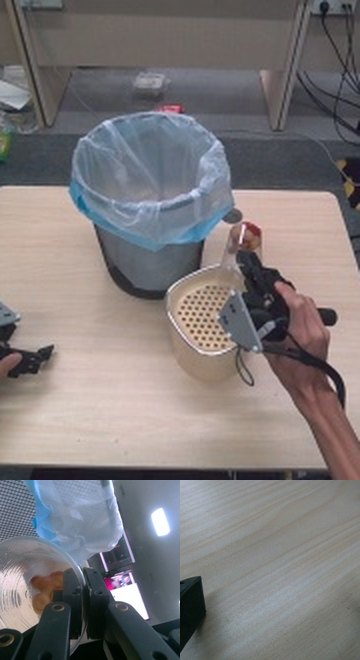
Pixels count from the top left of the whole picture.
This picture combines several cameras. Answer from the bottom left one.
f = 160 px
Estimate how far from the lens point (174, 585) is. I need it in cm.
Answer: 362.8 cm
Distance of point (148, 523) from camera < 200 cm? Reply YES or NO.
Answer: NO
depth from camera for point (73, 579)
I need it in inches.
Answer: 3.8 in
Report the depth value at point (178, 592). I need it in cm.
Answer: 361.4 cm
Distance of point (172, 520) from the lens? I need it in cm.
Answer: 323.1 cm
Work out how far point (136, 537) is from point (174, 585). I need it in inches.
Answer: 51.9 in
